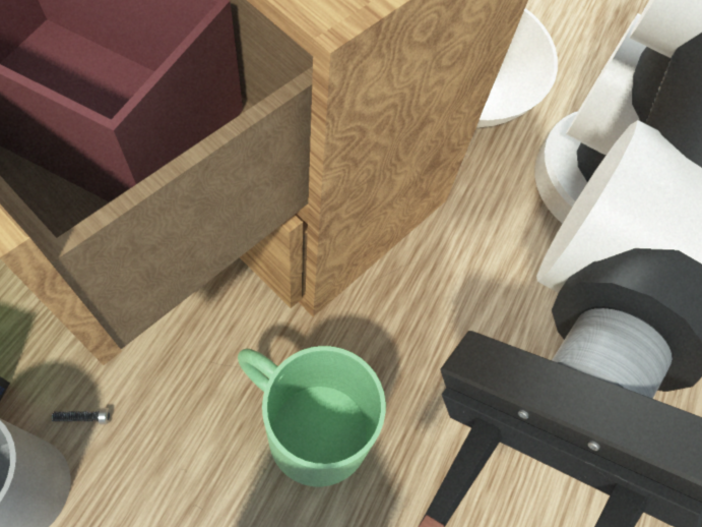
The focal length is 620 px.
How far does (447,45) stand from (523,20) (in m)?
0.349

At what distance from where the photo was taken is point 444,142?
45.6 cm

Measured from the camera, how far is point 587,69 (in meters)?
0.678

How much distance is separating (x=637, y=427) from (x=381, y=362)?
27.0 cm

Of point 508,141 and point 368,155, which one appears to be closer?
point 368,155

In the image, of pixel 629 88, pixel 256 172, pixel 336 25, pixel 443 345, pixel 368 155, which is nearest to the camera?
pixel 336 25

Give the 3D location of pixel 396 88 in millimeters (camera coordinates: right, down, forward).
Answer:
(24, -92, 328)

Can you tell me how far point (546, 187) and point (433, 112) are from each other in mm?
230

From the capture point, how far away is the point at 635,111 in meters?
0.471

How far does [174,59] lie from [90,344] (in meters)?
0.149

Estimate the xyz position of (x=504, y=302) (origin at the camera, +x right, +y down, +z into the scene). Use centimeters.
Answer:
(13.6, 3.5, 54.5)

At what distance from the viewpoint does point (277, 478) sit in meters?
0.465

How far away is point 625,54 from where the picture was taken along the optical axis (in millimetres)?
466

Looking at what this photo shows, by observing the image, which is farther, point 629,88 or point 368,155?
point 629,88

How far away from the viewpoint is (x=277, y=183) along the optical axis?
13.49 inches

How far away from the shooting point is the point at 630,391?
0.894 ft

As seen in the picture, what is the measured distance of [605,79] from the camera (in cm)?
47.2
